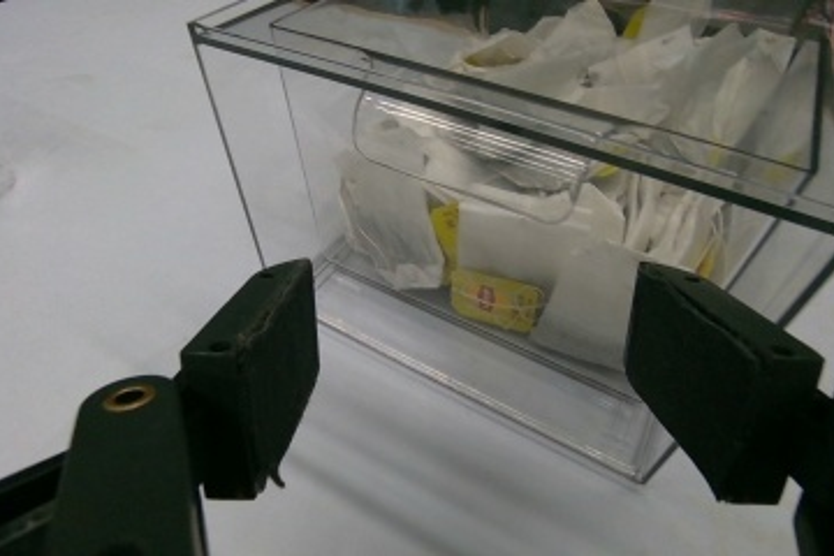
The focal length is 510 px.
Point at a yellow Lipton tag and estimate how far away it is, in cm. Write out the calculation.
Pixel: (501, 302)
Edges: (453, 290), (536, 311)
Span in pixels = √((536 − 453)² + (311 − 290)²) = 86 px
Physical span ≈ 3.2 cm
Distance = focal length × physical span ÷ span in pixels = 510 × 3.2 ÷ 86 = 19.0 cm
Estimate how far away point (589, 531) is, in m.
0.15
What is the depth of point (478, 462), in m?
0.17
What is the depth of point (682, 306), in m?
0.08
